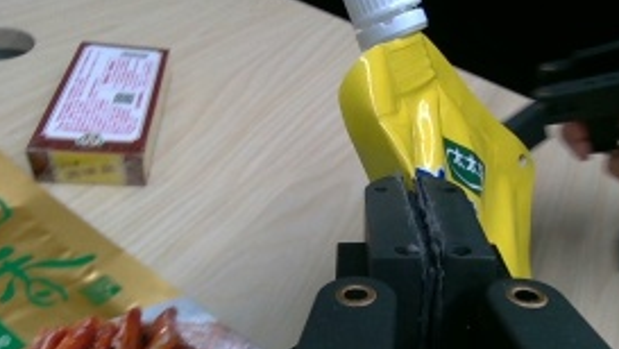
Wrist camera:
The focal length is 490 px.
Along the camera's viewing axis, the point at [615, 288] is 28.3 cm out.
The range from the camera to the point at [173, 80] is 38.6 cm.
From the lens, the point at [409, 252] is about 7.7 cm away.
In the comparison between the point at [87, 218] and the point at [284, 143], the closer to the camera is the point at [87, 218].
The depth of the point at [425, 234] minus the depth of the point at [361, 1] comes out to -3.2 cm.
